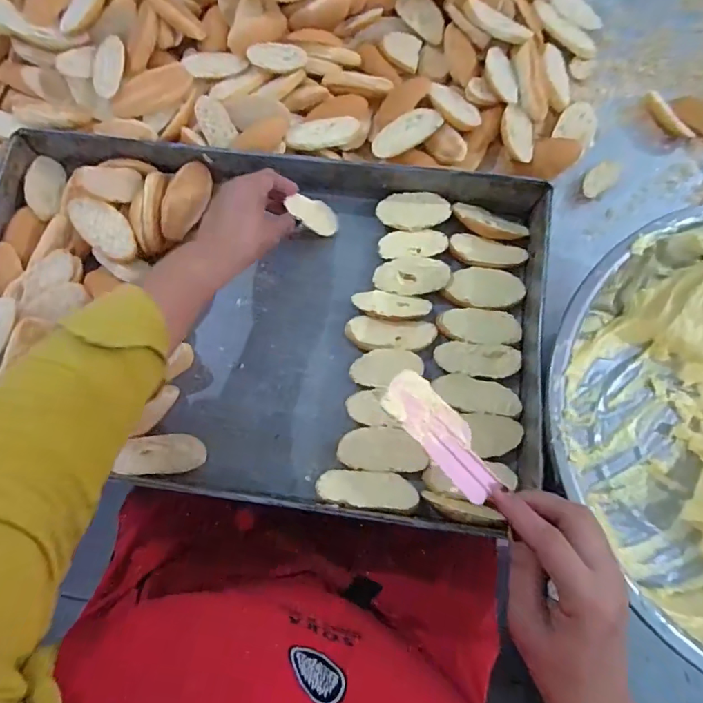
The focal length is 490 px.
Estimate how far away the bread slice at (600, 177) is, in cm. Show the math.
Endpoints: (581, 193), (618, 164)
Physical size ≈ 5.5 cm
Size in the image = √((618 − 581)² + (193 − 164)²) = 47 px
Distance from the camera = focal length × physical size ÷ size in the image = 490 × 5.5 ÷ 47 = 57.3 cm
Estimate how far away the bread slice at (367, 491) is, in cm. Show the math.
Endpoints: (315, 484), (419, 496)
Physical size ≈ 10.2 cm
Size in the image = √((419 − 315)² + (496 − 484)²) = 105 px
Distance from the camera = focal length × physical size ÷ size in the image = 490 × 10.2 ÷ 105 = 47.6 cm
